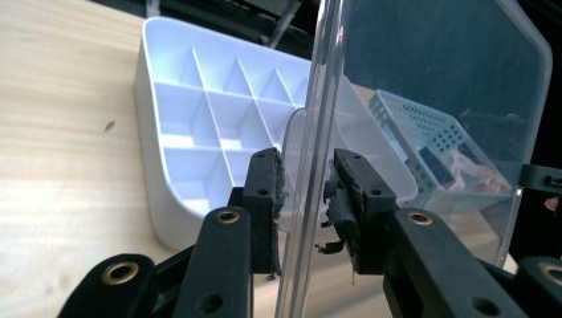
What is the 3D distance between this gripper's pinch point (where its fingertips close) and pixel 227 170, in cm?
14.7

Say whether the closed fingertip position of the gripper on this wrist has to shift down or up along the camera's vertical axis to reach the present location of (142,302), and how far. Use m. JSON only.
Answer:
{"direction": "down", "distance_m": 0.019}

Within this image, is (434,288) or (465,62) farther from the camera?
(465,62)

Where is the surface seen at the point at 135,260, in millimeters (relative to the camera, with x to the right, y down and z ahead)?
(-30, 21, 59)

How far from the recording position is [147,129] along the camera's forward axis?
0.826ft

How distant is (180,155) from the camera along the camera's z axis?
246mm

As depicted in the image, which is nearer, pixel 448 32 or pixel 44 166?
pixel 448 32

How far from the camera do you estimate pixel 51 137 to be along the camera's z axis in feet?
0.814

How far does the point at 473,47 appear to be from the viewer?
202mm

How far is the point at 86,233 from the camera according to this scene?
21.9 cm

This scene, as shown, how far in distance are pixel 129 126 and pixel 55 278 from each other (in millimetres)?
154

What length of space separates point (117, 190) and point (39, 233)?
6.1 centimetres

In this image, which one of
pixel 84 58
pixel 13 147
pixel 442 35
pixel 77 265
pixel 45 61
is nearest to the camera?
pixel 442 35

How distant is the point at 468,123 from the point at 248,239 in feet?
0.746

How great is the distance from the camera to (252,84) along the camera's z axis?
416mm

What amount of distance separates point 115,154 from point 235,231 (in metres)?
0.250

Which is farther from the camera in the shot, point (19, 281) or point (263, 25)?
point (263, 25)

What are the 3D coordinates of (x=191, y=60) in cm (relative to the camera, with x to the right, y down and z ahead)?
(-10.5, -11.6, 33.7)

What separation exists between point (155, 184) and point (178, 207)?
0.042 meters

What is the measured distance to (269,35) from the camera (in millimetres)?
1970

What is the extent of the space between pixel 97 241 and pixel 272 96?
0.291 metres

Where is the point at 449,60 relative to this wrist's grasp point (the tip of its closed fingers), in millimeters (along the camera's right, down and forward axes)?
(105, -75, 80)

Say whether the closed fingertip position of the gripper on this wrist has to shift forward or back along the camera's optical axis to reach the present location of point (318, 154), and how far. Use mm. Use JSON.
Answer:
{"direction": "back", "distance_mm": 25}

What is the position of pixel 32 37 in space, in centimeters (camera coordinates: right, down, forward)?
(-26.1, -12.8, 30.0)

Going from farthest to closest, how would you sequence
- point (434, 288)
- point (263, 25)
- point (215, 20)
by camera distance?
point (263, 25) > point (215, 20) > point (434, 288)

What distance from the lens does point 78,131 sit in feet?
0.866

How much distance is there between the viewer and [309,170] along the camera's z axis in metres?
0.089
